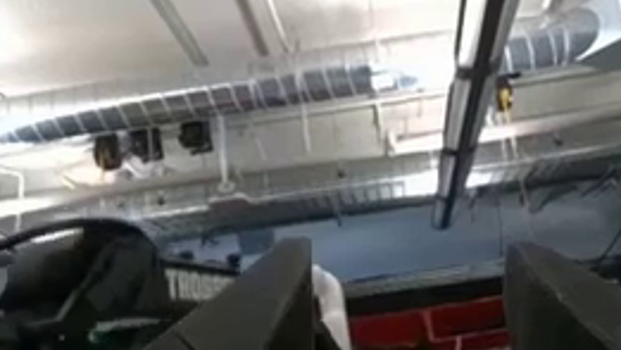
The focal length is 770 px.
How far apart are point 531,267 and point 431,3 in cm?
385.9

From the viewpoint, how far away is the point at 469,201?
5.59 m

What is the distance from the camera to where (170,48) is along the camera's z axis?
13.029 feet

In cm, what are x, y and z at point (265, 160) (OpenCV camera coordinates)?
(-29.6, -9.9, 522.3)

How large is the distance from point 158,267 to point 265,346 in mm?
442

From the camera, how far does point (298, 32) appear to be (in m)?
3.94

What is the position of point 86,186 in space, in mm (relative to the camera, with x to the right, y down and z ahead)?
(-1497, 76, 5286)

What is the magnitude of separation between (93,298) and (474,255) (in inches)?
207.12

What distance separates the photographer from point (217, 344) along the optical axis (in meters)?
0.07

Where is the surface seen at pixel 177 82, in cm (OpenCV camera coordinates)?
(-70.0, -49.5, 412.2)

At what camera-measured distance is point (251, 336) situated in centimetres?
7.6

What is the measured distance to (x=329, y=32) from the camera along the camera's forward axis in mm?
3964

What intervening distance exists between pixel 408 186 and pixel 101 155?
202.5 centimetres

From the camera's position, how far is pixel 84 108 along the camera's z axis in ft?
13.52

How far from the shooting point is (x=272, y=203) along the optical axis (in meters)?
5.41

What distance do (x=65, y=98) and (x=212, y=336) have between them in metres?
4.29

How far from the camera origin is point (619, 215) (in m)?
5.42
